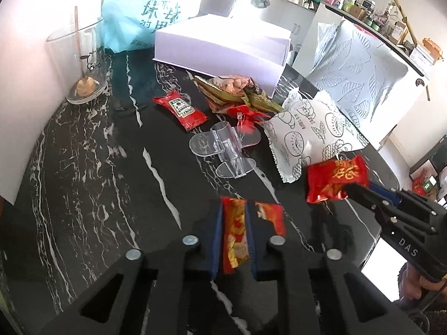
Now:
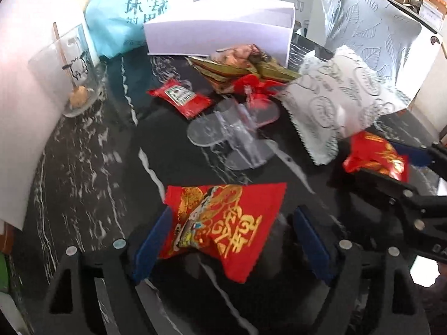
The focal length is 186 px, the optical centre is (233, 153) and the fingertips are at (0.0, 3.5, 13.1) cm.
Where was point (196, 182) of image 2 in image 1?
[191, 183]
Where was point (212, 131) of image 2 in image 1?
[205, 144]
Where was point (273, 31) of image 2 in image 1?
[269, 66]
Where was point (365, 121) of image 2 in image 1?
[326, 155]
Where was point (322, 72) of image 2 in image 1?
[300, 112]
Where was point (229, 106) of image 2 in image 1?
[223, 126]
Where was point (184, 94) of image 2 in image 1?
[185, 107]
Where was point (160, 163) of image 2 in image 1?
[160, 163]
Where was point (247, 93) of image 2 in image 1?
[238, 119]
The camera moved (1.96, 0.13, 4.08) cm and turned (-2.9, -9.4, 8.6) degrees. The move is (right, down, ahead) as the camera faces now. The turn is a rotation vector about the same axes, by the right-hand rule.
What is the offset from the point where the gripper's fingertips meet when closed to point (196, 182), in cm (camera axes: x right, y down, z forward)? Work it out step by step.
Same point in image 1: (191, 183)
Lens distortion: small
With the camera's turn undone = (191, 183) rotated by (2.9, 9.4, -8.6) degrees = (226, 176)
Parallax in x = 226 - 196 = 30 px
Pixels from centre = 226 - 233 = -7 px
Depth = (focal length * move right - pixels from centre * move ahead) / parallax = (186 * 1.96 - (-7) * 4.08) / 30 = (364.56 - (-28.56)) / 30 = 393.12 / 30 = 13.1 cm
Right of the camera = (x - centre x) * depth / focal length = (196 - 233) * 13.1 / 186 = -2.6 cm
Down from the camera = (y - centre y) * depth / focal length = (182 - 153) * 13.1 / 186 = 2.0 cm
From the fingertips = (right, down, depth) - fingertips = (-2.6, 2.0, 13.1) - (0.0, 3.5, 13.1) = (-2.6, -1.5, 0.0) cm
Is that point where the fingertips would close? maybe
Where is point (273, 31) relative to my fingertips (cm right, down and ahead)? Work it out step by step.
Same point in image 1: (269, 66)
Lens distortion: too large to triangulate
Estimated depth ≈ 18.3 cm
Right of the camera ≈ 4.8 cm
Down from the camera ≈ -14.6 cm
From the fingertips = (right, down, depth) - fingertips = (4.8, -14.6, 18.3) - (0.0, 3.5, 13.1) = (4.8, -18.1, 5.2) cm
Is that point where the fingertips would close? no
